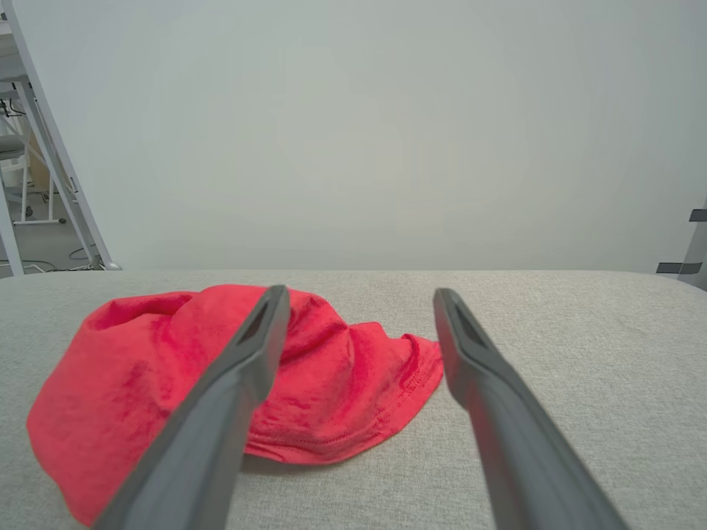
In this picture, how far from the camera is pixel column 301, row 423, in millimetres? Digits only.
217
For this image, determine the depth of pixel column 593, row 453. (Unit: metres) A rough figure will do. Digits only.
0.23
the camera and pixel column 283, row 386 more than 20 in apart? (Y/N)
N
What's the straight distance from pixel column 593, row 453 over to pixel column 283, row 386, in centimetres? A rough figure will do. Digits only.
20
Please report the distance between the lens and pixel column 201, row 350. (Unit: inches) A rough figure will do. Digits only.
9
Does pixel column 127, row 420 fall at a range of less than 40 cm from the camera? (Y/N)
Y
